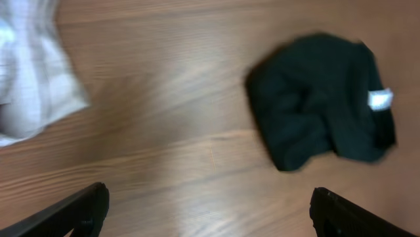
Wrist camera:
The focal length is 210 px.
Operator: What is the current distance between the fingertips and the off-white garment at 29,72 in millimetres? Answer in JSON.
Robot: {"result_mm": 322}
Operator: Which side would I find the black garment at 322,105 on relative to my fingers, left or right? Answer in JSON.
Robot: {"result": "right"}
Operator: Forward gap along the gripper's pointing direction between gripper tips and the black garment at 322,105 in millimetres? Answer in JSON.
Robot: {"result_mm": 241}
